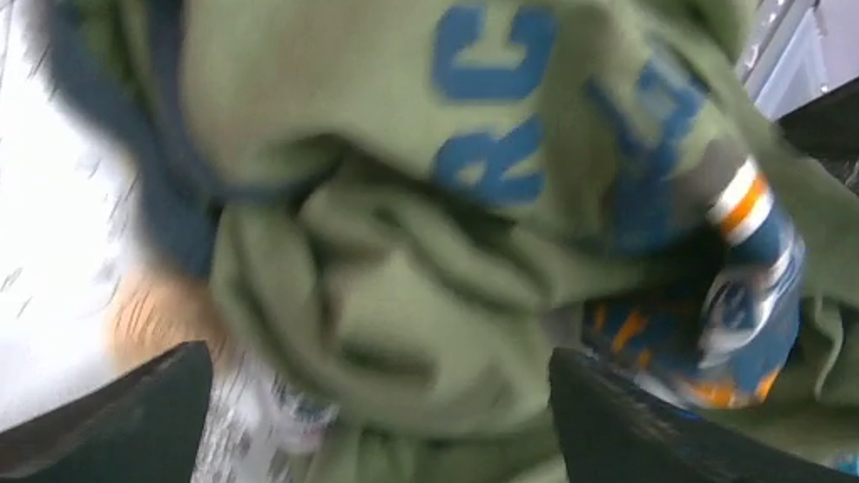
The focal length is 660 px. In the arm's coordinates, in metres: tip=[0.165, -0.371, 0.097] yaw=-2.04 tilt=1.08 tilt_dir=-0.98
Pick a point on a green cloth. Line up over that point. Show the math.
Green cloth: pixel (400, 298)
Spot straight below the gripper: (342, 355)
Error right in the picture ≈ 0.005 m
Error up in the picture ≈ 0.015 m
Picture right, in the arm's axes = (cos(yaw), sin(yaw)) = (cos(-2.04), sin(-2.04)) = (-0.452, -0.892)
Picture up, in the arm's axes = (-sin(yaw), cos(yaw)) = (0.892, -0.452)
Move = error right · picture right + error up · picture up = 0.005 · (-0.452, -0.892) + 0.015 · (0.892, -0.452) = (0.011, -0.011) m
Target = tip + move = (0.165, -0.371) + (0.011, -0.011) = (0.176, -0.382) m
Distance to move = √(0.011² + (-0.011)²) = 0.016 m
Lined up already (within 0.02 m)? 0.016 < 0.02, so yes
